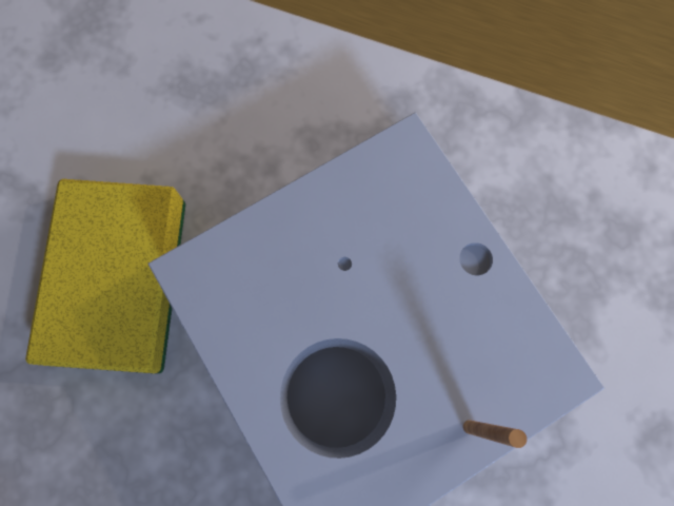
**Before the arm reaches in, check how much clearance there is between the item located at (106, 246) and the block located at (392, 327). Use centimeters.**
0.5

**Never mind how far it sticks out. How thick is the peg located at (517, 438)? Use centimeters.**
0.5

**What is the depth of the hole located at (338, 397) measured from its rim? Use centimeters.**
4.7

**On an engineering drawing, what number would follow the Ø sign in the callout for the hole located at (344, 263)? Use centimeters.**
0.6

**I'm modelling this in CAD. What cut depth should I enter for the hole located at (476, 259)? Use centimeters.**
0.5

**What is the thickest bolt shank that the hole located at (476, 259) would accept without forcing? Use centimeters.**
1.4

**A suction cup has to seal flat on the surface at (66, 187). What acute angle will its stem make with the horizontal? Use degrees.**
88

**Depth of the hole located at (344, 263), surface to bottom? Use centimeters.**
0.4

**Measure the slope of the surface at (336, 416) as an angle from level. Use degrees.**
0

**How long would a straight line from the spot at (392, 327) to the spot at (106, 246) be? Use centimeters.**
14.8

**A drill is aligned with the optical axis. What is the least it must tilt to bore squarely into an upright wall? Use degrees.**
77

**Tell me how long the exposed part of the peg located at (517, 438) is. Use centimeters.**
6.3

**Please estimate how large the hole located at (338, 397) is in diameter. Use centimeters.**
4.7

